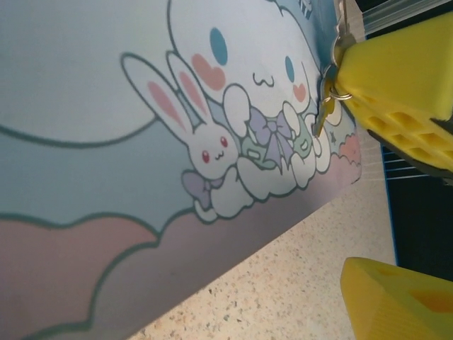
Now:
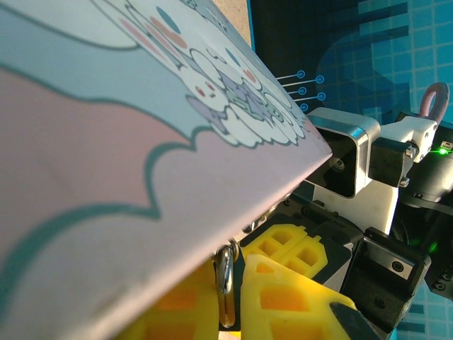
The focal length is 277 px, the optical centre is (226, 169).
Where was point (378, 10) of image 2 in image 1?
out of view
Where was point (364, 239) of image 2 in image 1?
out of view
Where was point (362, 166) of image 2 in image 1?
out of view
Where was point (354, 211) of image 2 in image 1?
out of view
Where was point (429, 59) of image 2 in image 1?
out of view
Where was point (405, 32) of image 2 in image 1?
out of view
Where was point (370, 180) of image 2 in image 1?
out of view
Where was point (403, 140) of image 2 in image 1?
out of view
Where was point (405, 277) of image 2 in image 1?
out of view
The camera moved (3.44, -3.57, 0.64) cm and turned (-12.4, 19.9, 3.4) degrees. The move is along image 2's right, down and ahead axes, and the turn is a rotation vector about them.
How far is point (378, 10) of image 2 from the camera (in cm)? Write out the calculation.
Same point in image 1: out of view, so can't triangulate
Depth ≈ 54.5 cm
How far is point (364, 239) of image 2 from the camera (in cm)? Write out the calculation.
Same point in image 1: out of view, so can't triangulate
Depth ≈ 16.3 cm
